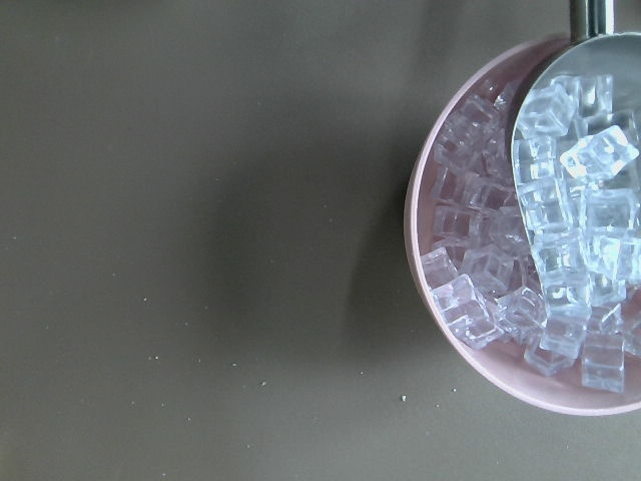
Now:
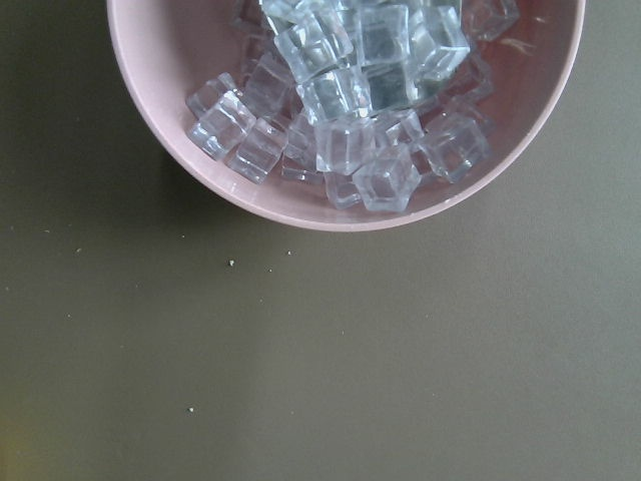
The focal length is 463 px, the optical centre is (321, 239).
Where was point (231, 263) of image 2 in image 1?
[403, 398]
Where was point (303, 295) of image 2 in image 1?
[465, 428]
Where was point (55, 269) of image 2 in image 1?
[239, 400]
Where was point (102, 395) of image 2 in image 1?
out of view
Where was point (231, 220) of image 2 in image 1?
[406, 359]
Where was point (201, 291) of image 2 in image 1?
[375, 423]
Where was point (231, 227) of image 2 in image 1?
[405, 366]
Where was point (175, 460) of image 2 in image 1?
out of view
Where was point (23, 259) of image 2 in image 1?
[208, 390]
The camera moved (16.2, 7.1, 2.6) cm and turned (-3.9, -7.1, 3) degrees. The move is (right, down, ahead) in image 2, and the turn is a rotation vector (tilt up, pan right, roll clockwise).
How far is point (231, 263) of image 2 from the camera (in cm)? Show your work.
Same point in image 1: (403, 398)
Lens distortion: small
Without the rotation = (403, 398) rotated by (3.9, 7.1, -3) degrees = (469, 362)
Shift in x = 469 − 231 = 238 px
Pixels from centre = 469 − 321 = 148 px
Depth = (focal length × move right − pixels from centre × move ahead) ÷ shift = (463 × 16.2 − 148 × 2.6) ÷ 238 = (7500.6 − 384.8) ÷ 238 = 7115.8 ÷ 238 = 29.9 cm
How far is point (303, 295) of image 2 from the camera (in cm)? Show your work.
Same point in image 1: (465, 428)
Lens distortion: small
Without the rotation = (465, 428) rotated by (3.9, 7.1, -3) degrees = (536, 391)
Shift in x = 536 − 303 = 233 px
Pixels from centre = 536 − 321 = 215 px
Depth = (focal length × move right − pixels from centre × move ahead) ÷ shift = (463 × 16.2 − 215 × 2.6) ÷ 233 = (7500.6 − 559) ÷ 233 = 6941.6 ÷ 233 = 29.8 cm
